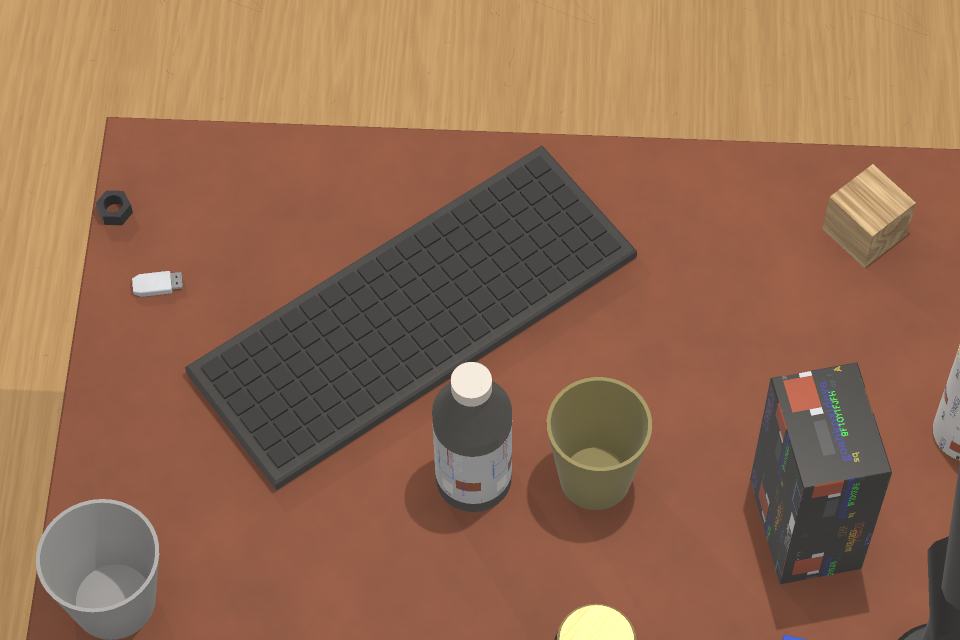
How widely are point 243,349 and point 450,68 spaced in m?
0.96

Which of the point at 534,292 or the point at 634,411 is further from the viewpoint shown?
the point at 534,292

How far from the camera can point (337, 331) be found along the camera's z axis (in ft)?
6.39

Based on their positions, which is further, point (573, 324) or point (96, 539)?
point (573, 324)

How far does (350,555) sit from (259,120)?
1.03 meters

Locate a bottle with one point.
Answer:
(472, 439)

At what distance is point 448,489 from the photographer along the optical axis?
1.87m

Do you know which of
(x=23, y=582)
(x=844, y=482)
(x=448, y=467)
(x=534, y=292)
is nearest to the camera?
(x=844, y=482)

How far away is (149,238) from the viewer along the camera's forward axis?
79.24 inches

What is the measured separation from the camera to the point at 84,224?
273.6 cm

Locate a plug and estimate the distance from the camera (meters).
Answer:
[156,283], 1.982 meters

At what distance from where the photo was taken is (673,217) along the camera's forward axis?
79.47 inches

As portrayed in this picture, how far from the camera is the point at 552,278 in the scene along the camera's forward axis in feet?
6.46

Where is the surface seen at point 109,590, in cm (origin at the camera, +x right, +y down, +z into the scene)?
(-28.4, 20.7, 185.2)

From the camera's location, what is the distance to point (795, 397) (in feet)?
5.71

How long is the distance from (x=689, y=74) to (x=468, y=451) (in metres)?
1.13

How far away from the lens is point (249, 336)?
1946 mm

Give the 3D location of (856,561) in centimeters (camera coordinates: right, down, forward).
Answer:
(28.7, 18.4, 184.4)

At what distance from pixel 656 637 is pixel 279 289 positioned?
42.8cm
